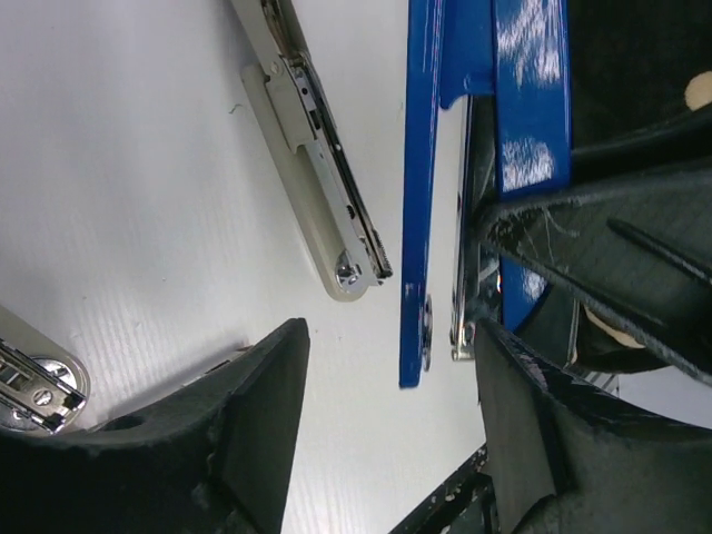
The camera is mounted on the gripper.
Tell me how far into the scene the point at x=179, y=437 sits, measured from the camera. Tell me briefly.
Answer: 6.6 cm from the camera.
camera to the point at x=700, y=149 distance pls
Answer in a sentence.
Answer: The depth is 13.7 cm.
please estimate depth for the point at x=411, y=135
Answer in a sentence.
Answer: It's 12.3 cm away.
Is the separation between the point at x=595, y=172 and the camera under 30 cm? (yes/no)
Answer: Yes
Of the point at x=339, y=483 and the point at x=409, y=434, which sits deeper in the scene? Answer in a sentence.
Answer: My answer is the point at x=409, y=434.
distance camera the point at x=585, y=392
Answer in a sentence.
Answer: The camera is 8.5 cm from the point at x=585, y=392.
